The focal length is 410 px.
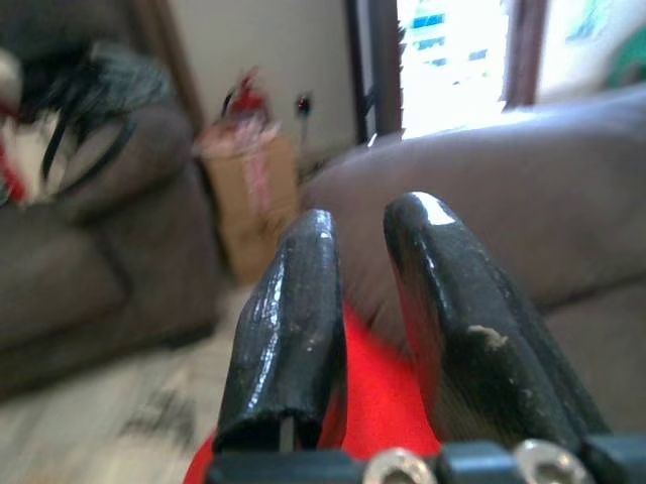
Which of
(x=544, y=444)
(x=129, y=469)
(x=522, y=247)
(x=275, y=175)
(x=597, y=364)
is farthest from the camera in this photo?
(x=275, y=175)

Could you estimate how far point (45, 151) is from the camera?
0.88m

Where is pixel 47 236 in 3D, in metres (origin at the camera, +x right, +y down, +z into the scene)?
(-0.559, 0.003, 0.833)

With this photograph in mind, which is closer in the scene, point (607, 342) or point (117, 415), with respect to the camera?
point (607, 342)

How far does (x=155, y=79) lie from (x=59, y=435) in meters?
0.91

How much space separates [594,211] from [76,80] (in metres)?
1.12

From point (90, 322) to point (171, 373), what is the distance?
0.750 feet

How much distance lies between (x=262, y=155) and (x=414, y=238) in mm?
1078

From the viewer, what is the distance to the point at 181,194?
2.875 feet

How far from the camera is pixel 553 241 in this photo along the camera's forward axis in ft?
1.36

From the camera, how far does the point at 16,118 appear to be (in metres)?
0.85

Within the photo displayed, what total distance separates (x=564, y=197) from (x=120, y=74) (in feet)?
3.57

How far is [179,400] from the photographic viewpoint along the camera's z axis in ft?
3.08

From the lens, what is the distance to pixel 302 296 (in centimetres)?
6.3

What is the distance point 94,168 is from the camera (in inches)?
31.02

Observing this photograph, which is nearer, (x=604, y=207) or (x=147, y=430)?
(x=604, y=207)

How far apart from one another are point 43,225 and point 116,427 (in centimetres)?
46.6

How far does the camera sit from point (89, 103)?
101.0cm

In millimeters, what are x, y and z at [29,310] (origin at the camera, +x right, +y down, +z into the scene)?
(-597, 155, 834)

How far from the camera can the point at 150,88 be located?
110.9cm

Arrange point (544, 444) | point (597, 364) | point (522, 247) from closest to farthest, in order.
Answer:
point (544, 444) < point (597, 364) < point (522, 247)

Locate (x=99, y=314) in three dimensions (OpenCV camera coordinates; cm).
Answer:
(-50.0, 17.9, 91.8)
